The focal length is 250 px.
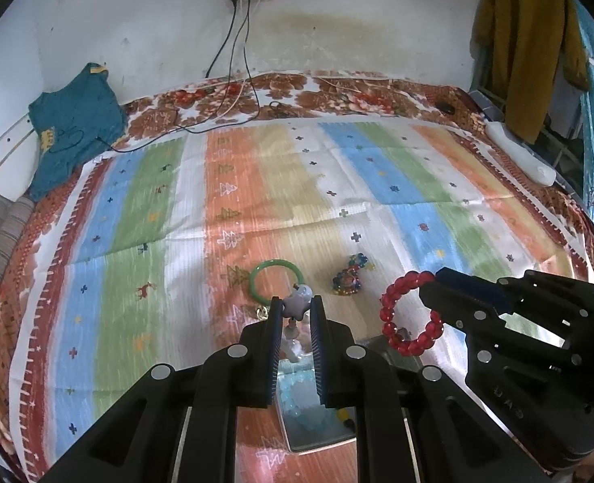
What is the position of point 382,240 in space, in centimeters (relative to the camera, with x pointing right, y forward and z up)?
(13.4, 37.5, 0.1)

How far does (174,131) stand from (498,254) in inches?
33.89

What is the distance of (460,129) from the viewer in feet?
2.570

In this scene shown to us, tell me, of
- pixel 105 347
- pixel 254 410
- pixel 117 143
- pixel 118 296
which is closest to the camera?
pixel 254 410

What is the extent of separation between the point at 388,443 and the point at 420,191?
52.0 cm

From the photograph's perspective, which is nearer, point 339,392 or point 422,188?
point 339,392

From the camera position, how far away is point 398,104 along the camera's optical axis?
31.37 inches

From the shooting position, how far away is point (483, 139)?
757 mm

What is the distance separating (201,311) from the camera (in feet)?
0.933

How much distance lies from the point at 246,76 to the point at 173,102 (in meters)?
0.298

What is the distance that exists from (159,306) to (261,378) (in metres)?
0.280

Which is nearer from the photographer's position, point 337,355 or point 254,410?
point 337,355

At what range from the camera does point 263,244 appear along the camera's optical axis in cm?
36.6

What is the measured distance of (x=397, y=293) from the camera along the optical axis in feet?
0.540

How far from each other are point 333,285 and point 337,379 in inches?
10.32

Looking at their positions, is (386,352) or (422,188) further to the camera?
(422,188)

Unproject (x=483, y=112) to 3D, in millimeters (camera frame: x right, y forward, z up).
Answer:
(891, 821, 620)

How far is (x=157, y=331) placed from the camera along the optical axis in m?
0.260

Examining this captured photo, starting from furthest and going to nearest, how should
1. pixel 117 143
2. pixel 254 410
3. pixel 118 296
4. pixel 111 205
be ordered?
1. pixel 117 143
2. pixel 111 205
3. pixel 118 296
4. pixel 254 410

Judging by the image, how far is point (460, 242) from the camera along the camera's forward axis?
1.270 feet

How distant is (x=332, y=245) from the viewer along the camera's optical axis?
1.208 ft

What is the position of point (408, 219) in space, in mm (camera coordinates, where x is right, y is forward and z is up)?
(198, 409, 39)

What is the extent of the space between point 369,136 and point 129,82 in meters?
0.945
